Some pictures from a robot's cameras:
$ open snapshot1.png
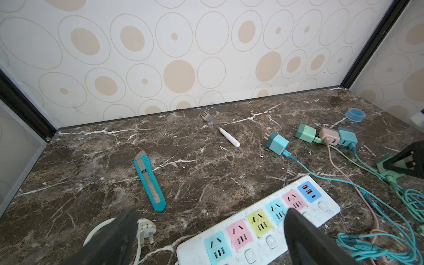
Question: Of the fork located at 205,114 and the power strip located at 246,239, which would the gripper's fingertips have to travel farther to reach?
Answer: fork

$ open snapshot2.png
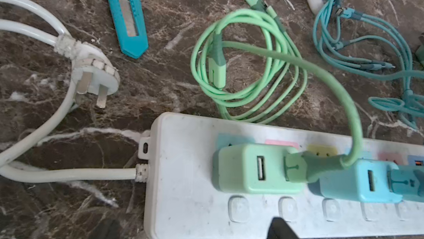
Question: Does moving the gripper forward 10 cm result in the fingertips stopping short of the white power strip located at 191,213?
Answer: no

